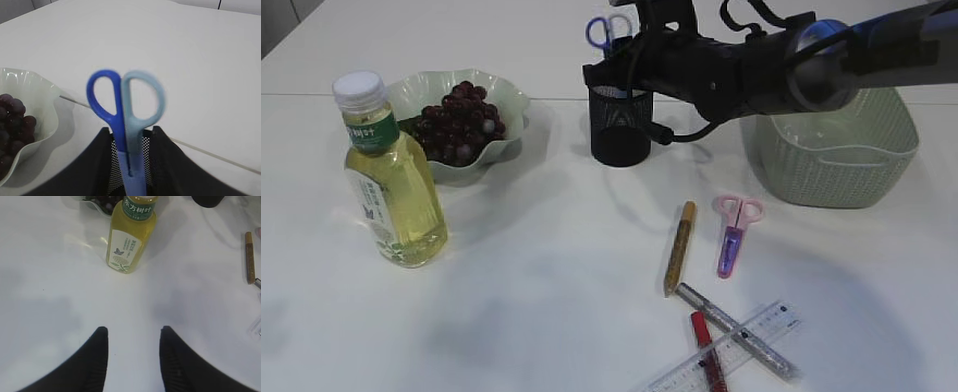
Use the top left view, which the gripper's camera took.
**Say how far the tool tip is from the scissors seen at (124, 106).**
~2.2 centimetres

